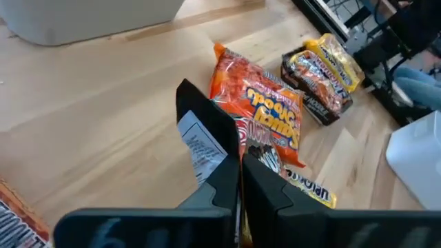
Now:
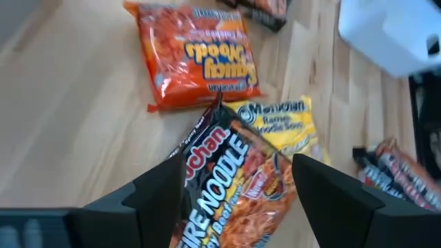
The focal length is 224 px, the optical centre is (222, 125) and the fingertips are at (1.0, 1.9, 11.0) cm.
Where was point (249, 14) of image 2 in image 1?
[306, 99]
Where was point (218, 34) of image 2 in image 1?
[277, 96]
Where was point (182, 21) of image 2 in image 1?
[253, 73]
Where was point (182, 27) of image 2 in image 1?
[251, 76]
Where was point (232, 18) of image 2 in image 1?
[293, 92]
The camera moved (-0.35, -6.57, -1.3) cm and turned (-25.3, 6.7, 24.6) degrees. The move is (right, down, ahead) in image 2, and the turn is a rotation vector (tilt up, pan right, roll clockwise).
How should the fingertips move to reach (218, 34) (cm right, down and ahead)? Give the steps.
Same point in image 1: (277, 96)
Lens distortion: small
With the camera's turn undone = (277, 96) rotated by (25.3, -6.7, -24.6) degrees = (215, -34)
Disparity in y = -34 − 34 = -68 px
Pixels from centre = -34 − 125 = -159 px
Depth = (focal length × move down − pixels from centre × move ahead) / disparity = (224 × (-6.57) − (-159) × (-1.3)) / (-68) = (-1471.68 − 206.7) / (-68) = -1678.38 / (-68) = 24.7 cm
Right of the camera = (x − centre x) × depth / focal length = (218 − 222) × 24.7 / 224 = -0.4 cm
Down from the camera = (y − centre y) × depth / focal length = (34 − 125) × 24.7 / 224 = -10.0 cm
Offset = (right, down, depth) − fingertips = (-0.4, -10.0, 24.7) − (1.0, 1.9, 11.0) = (-1.4, -11.9, 13.7) cm
Would the fingertips close on that exact spot? no
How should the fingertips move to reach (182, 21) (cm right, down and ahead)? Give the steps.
Same point in image 1: (253, 73)
Lens distortion: small
With the camera's turn undone = (253, 73) rotated by (25.3, -6.7, -24.6) degrees = (176, -54)
Disparity in y = -54 − 21 = -75 px
Pixels from centre = -54 − 125 = -179 px
Depth = (focal length × move down − pixels from centre × move ahead) / disparity = (224 × (-6.57) − (-179) × (-1.3)) / (-75) = (-1471.68 − 232.7) / (-75) = -1704.38 / (-75) = 22.7 cm
Right of the camera ≈ -4.0 cm
Down from the camera ≈ -10.7 cm
Offset = (right, down, depth) − fingertips = (-4.0, -10.7, 22.7) − (1.0, 1.9, 11.0) = (-5.0, -12.6, 11.7) cm
Would the fingertips close on that exact spot? no
